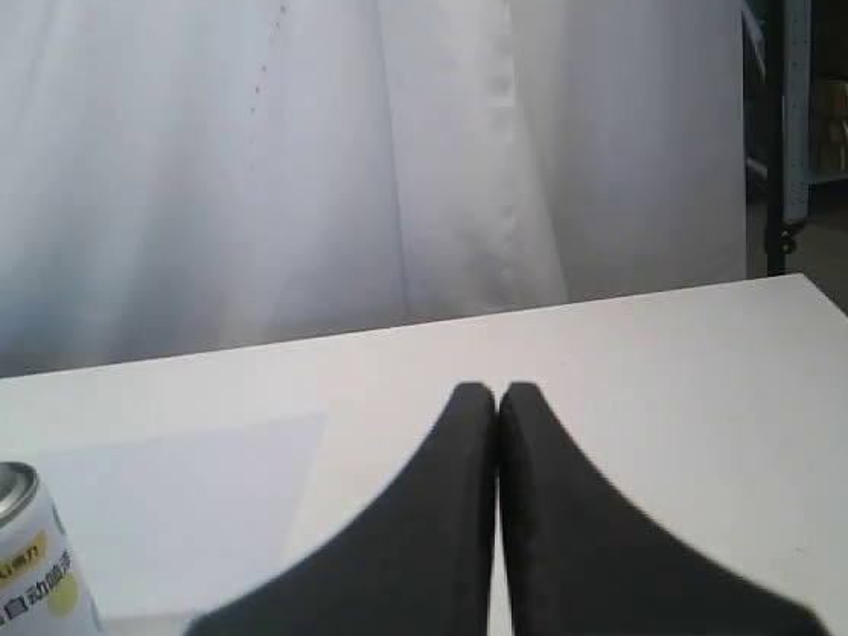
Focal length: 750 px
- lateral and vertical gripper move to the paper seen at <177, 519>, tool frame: 19.6 centimetres to the left, 24.6 centimetres down
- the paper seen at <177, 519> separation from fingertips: 43.6 centimetres
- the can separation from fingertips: 26.8 centimetres
